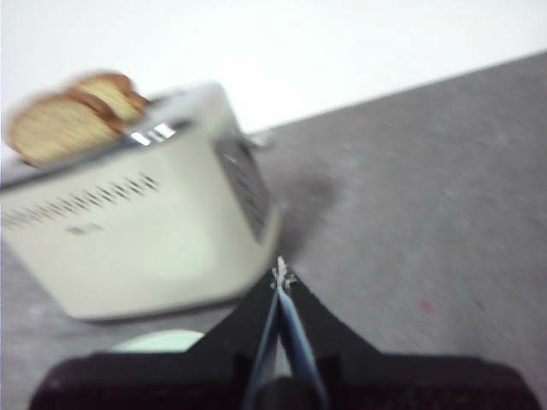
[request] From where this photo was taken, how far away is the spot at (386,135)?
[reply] About 616mm.
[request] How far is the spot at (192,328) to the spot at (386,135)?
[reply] About 420mm.
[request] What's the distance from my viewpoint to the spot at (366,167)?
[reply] About 546mm.
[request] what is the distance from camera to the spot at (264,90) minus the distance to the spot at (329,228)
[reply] About 324mm.
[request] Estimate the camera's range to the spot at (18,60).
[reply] About 807mm.
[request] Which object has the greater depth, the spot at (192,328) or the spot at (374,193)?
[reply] The spot at (374,193).
